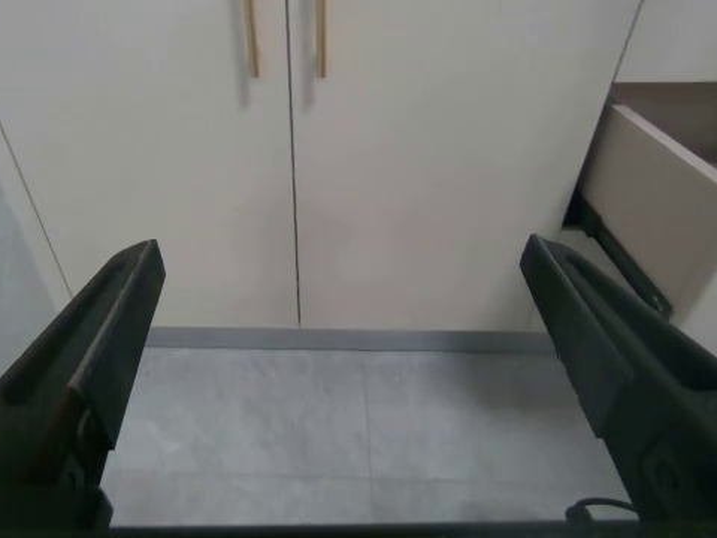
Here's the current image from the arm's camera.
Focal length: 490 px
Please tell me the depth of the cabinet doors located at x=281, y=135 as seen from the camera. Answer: The distance between the lens and the cabinet doors located at x=281, y=135 is 67.5 centimeters.
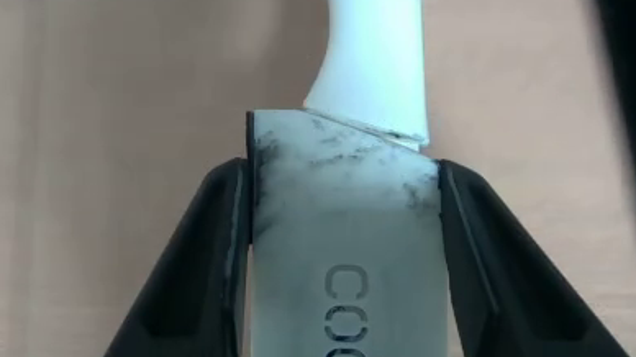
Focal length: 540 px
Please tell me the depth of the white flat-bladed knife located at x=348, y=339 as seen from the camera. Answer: The distance between the lens and the white flat-bladed knife located at x=348, y=339 is 11.7 centimeters.
